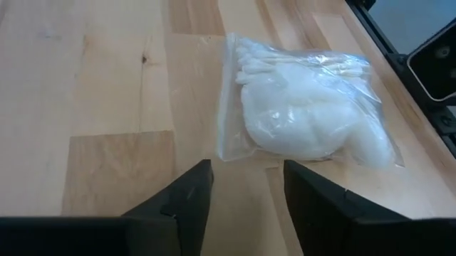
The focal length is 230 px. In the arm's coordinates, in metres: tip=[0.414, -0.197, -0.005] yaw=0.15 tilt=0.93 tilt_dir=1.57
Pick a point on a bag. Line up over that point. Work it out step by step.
Bag: pixel (308, 118)
Spot straight below the gripper: (246, 176)
Error right in the picture ≈ 0.022 m
Error up in the picture ≈ 0.019 m
Picture right, in the arm's axes = (cos(yaw), sin(yaw)) = (cos(0.15), sin(0.15)) = (0.989, 0.149)
Picture up, in the arm's axes = (-sin(yaw), cos(yaw)) = (-0.149, 0.989)
Move = error right × picture right + error up × picture up = 0.022 × (0.989, 0.149) + 0.019 × (-0.149, 0.989) = (0.019, 0.022) m
Goal = tip + move = (0.414, -0.197) + (0.019, 0.022) = (0.433, -0.175) m
Distance to move = √(0.019² + 0.022²) = 0.029 m
Lined up before moving (within 0.02 m)? 0.029 ≥ 0.02, so no
